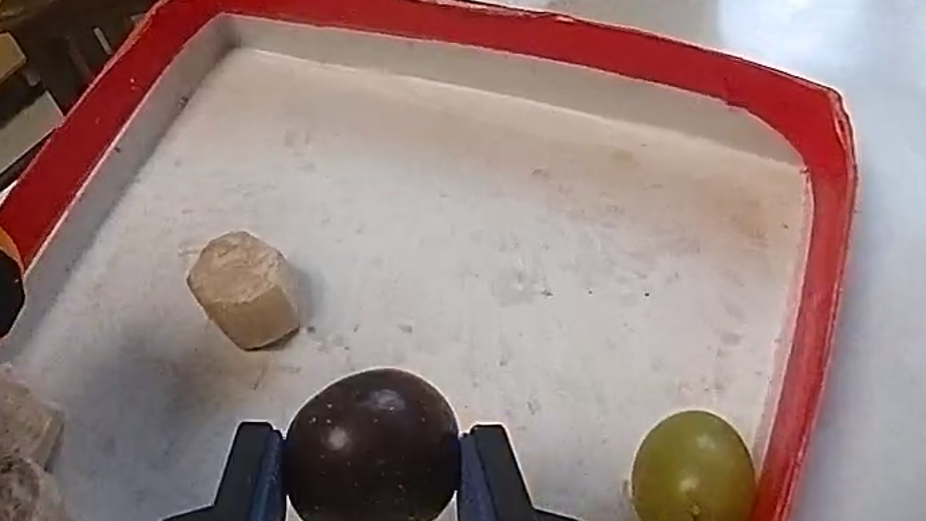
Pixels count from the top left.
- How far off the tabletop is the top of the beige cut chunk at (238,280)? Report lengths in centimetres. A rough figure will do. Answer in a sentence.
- Measured up from the tabletop, the highest point of the beige cut chunk at (238,280) is at 3 cm.
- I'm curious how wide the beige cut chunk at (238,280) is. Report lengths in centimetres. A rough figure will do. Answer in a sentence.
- Width-wise, the beige cut chunk at (238,280) comes in at 2 cm.
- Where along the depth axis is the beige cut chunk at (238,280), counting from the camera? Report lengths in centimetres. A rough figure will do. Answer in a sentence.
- In camera coordinates, the beige cut chunk at (238,280) has a depth of 20 cm.
